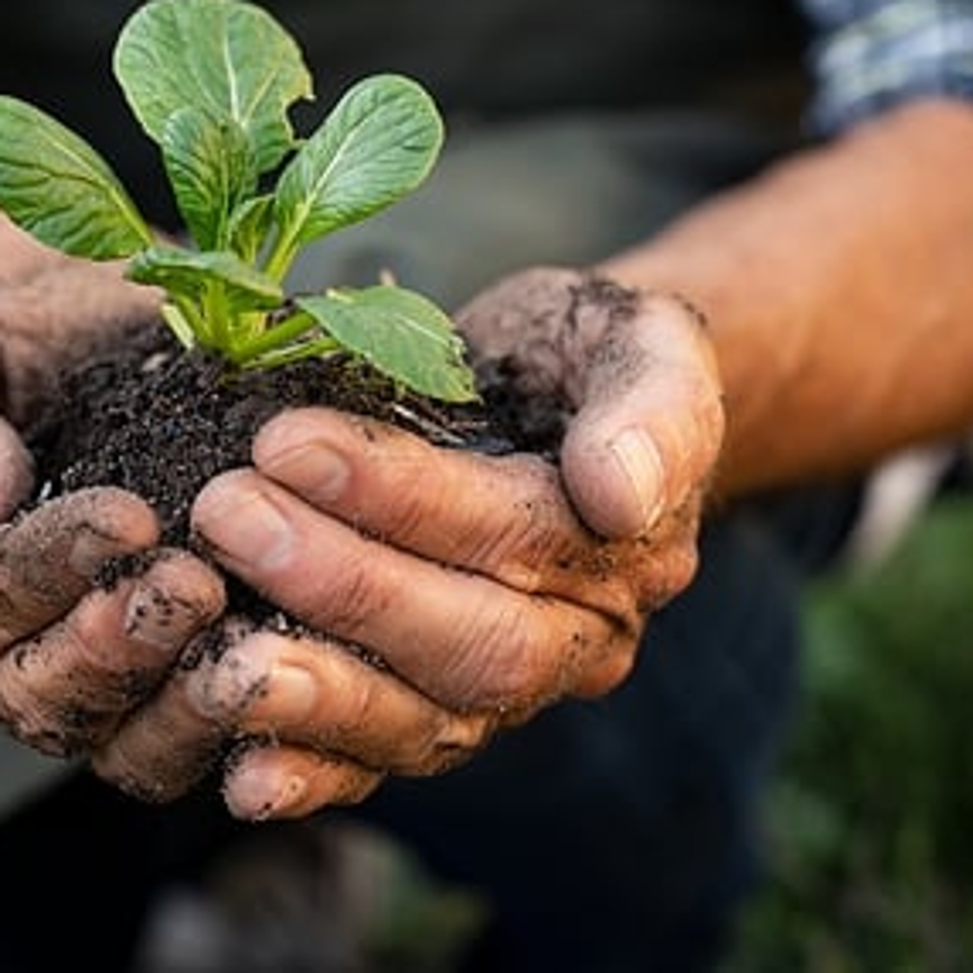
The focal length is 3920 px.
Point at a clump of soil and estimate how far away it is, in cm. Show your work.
Position in the image: (222, 413)
Opposite edges: (32, 433), (549, 406)
Span in the image = √((549 - 32)² + (433 - 406)²) = 518 px
True span ≈ 10.0 cm
Distance = focal length · true span / span in the image = 3920 · 10.0 / 518 = 75.7 cm
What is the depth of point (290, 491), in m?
0.72
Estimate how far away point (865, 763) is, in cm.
108.8
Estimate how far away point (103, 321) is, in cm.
82.0
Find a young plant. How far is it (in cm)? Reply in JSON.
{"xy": [233, 192], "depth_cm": 76.0}
